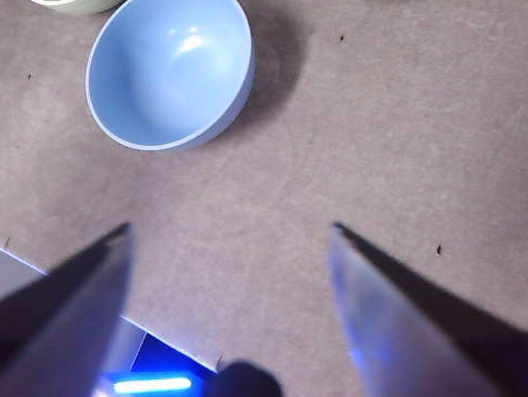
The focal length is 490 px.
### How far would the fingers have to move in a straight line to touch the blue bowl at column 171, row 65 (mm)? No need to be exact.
~306 millimetres

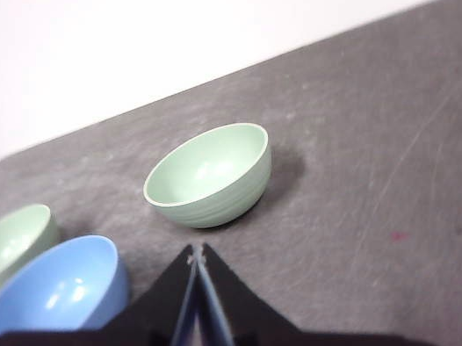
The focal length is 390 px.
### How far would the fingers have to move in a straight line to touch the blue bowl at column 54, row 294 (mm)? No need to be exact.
~300 millimetres

